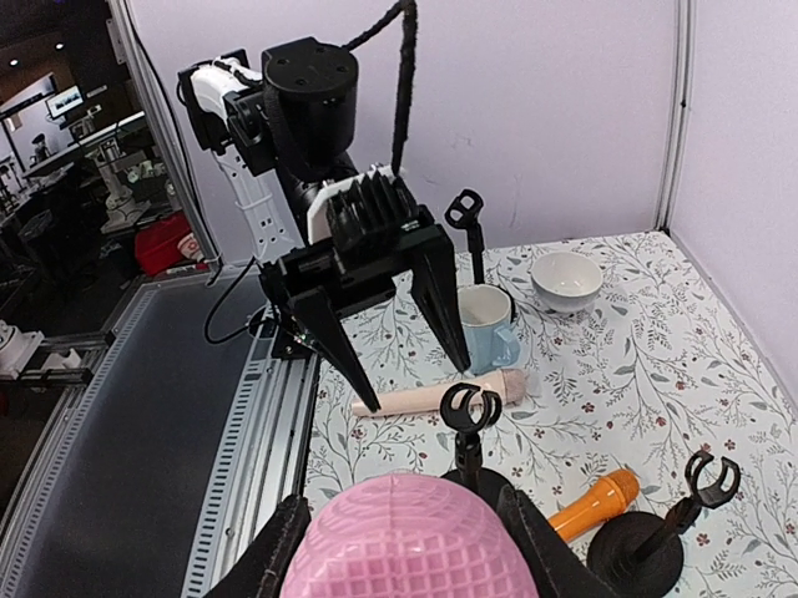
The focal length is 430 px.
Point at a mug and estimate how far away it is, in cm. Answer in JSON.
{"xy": [486, 308], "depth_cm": 56.2}
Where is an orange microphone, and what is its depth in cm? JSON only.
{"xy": [614, 492], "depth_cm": 37.9}
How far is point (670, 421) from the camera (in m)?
0.470
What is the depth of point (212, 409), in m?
0.613
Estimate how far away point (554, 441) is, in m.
0.491
